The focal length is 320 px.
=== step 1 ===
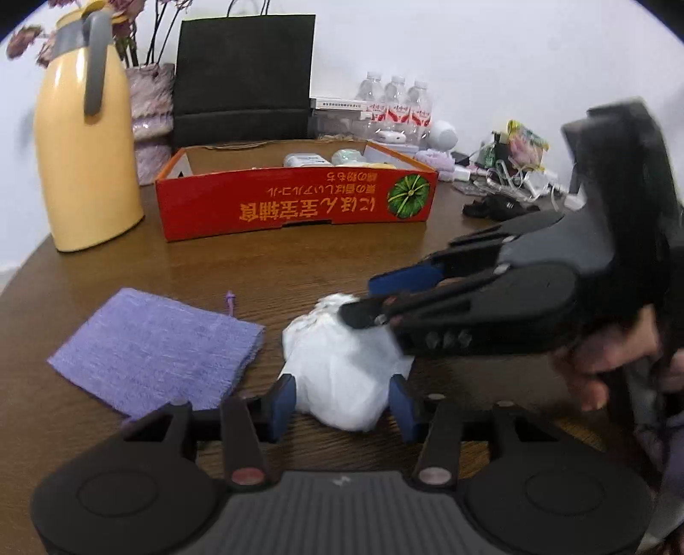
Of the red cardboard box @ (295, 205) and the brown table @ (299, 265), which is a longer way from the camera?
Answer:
the red cardboard box
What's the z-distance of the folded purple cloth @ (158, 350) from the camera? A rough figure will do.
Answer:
approx. 7 inches
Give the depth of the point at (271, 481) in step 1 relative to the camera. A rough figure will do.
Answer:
approx. 2 inches
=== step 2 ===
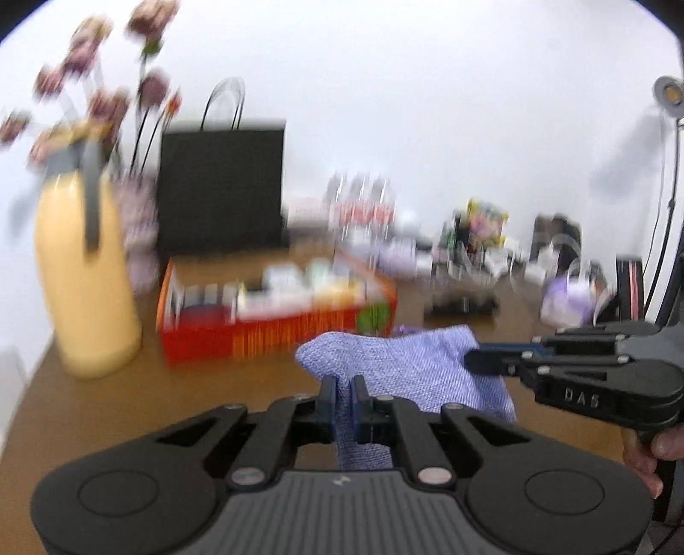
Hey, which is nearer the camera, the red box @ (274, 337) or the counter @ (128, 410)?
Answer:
the counter
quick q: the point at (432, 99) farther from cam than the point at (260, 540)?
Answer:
yes
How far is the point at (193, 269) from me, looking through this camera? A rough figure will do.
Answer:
approx. 21 inches
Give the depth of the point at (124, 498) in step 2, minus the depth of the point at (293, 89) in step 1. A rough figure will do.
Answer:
-17 inches
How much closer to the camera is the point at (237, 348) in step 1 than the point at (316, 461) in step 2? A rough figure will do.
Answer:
3 inches
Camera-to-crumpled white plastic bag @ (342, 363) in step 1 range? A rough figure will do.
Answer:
approx. 6 inches
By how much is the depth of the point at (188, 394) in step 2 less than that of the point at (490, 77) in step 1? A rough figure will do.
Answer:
12 inches
